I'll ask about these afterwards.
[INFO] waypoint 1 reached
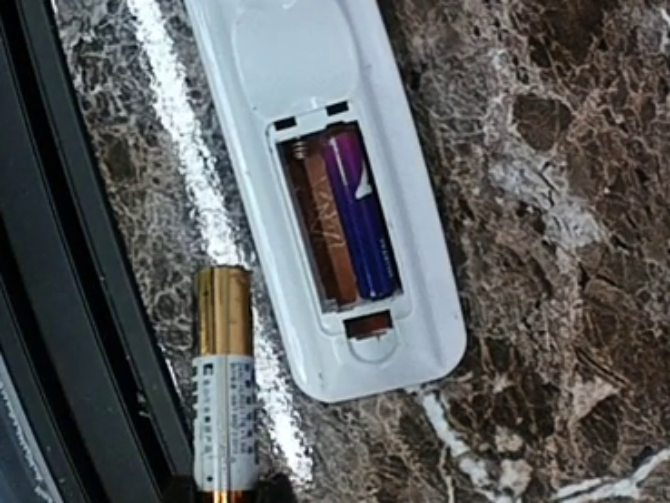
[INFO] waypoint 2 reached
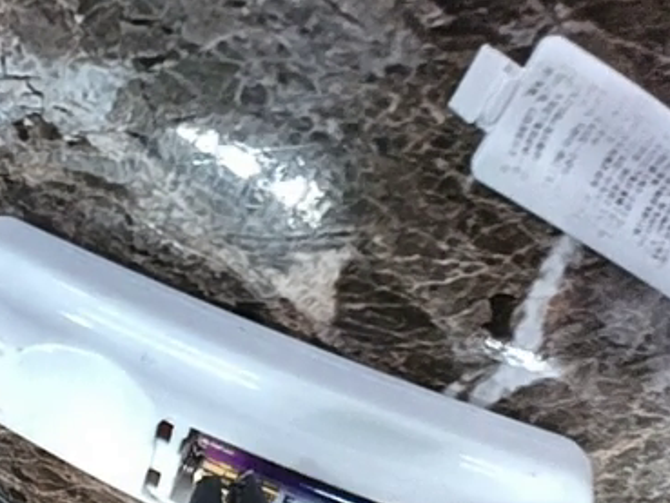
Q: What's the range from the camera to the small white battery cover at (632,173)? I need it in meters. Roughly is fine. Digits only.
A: 0.09
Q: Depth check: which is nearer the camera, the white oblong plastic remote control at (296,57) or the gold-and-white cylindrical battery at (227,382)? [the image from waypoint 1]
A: gold-and-white cylindrical battery
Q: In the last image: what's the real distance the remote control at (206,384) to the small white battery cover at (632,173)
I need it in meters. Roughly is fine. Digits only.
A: 0.07
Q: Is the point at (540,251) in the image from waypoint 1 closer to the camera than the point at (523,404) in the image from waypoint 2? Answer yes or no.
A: no
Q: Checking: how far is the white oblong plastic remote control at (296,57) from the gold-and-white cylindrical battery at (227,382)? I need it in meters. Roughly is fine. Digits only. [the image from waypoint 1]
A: 0.09
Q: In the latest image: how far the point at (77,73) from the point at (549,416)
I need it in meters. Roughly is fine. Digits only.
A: 0.11
